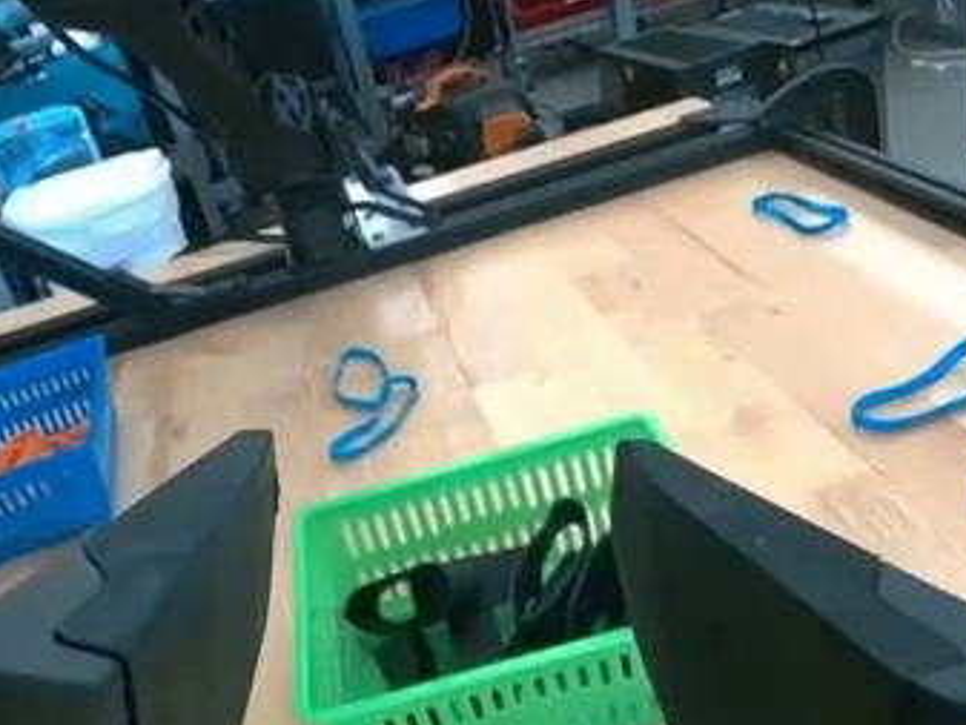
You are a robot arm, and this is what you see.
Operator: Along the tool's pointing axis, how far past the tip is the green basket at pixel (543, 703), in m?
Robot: 0.140 m.
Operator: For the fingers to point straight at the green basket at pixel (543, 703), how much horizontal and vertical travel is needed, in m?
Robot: 0.046 m to the right, then 0.167 m down.
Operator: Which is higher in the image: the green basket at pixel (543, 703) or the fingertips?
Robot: The fingertips.
